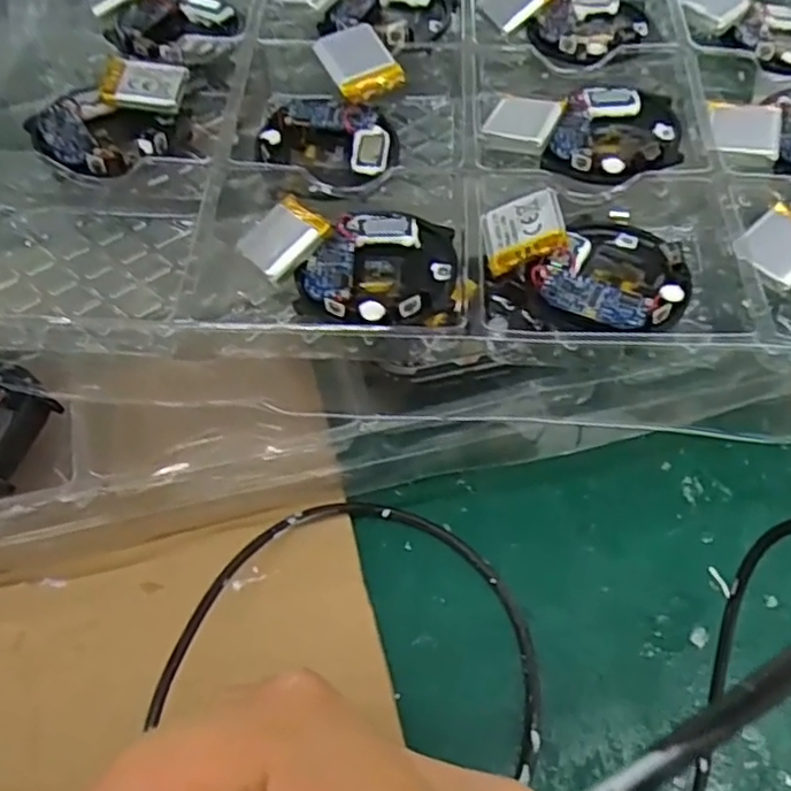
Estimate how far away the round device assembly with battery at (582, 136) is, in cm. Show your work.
Endpoints: (482, 134), (683, 134)
Actual size ≈ 6.1 cm
Apparent size = 683 - 482 = 201 px
Focal length ≈ 720 px
Depth = focal length * actual size / apparent size = 720 * 6.1 / 201 = 21.9 cm
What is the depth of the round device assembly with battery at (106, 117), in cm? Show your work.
Endpoints: (24, 123), (186, 123)
Actual size ≈ 5.0 cm
Apparent size = 186 - 24 = 162 px
Depth = focal length * actual size / apparent size = 720 * 5.0 / 162 = 22.2 cm
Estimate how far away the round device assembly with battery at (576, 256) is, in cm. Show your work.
Endpoints: (483, 264), (688, 264)
Actual size ≈ 5.5 cm
Apparent size = 688 - 483 = 205 px
Depth = focal length * actual size / apparent size = 720 * 5.5 / 205 = 19.3 cm
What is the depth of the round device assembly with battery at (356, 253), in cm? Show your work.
Endpoints: (239, 252), (474, 287)
Actual size ≈ 6.4 cm
Apparent size = sqrt((474 - 239)^2 + (287 - 252)^2) = 238 px
Depth = focal length * actual size / apparent size = 720 * 6.4 / 238 = 19.4 cm
